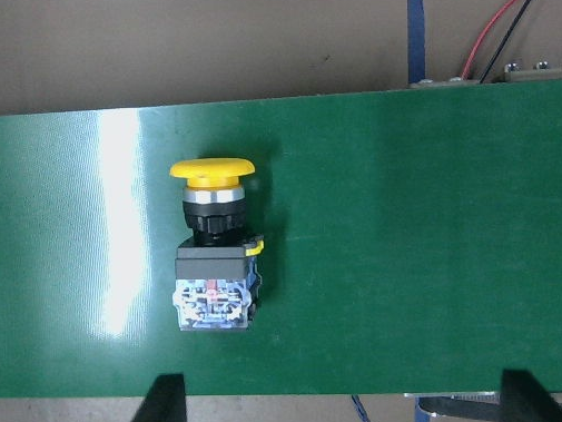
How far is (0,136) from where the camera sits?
0.275 meters

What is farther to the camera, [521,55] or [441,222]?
[521,55]

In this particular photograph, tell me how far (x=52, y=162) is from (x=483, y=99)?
219mm

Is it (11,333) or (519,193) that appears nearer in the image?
(519,193)

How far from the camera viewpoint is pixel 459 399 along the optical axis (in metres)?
0.280

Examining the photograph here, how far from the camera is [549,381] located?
0.250 metres

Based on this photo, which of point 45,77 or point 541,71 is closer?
point 541,71

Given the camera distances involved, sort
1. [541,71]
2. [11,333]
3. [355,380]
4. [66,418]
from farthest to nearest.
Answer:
[66,418]
[11,333]
[355,380]
[541,71]

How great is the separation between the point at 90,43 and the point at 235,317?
0.686 ft

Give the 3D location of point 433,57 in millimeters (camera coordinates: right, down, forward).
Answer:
(93, -94, 310)

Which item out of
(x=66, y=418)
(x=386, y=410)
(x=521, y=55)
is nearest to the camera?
(x=521, y=55)

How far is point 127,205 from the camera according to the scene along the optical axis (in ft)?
0.888

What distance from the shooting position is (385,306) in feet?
0.848

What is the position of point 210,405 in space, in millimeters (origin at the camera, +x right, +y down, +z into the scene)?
(-47, 130, 351)

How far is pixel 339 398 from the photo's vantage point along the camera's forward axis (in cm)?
34.0

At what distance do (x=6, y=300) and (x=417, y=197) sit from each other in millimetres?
223

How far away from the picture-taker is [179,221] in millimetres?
268

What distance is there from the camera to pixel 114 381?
0.278 m

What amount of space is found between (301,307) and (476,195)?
103 millimetres

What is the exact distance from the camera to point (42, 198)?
276mm

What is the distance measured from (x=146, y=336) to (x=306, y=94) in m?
0.170

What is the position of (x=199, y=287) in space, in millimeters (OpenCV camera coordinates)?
(-37, 35, 238)

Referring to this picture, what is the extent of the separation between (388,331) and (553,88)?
0.464 feet
